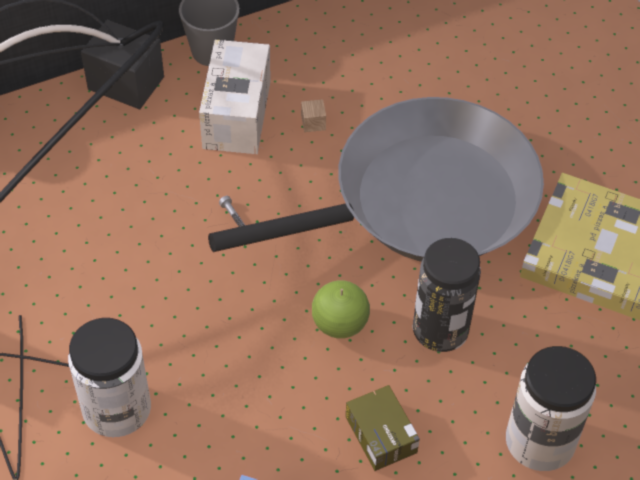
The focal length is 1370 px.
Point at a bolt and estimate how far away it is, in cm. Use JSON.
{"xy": [231, 210], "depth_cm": 160.1}
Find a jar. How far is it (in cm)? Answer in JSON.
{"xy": [446, 294], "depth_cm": 140.8}
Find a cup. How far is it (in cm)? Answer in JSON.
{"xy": [206, 19], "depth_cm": 175.2}
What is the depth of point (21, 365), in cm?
148.4
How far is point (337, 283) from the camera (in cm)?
149.1
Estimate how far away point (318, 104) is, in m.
1.677
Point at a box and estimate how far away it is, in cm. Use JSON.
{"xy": [235, 97], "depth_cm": 162.6}
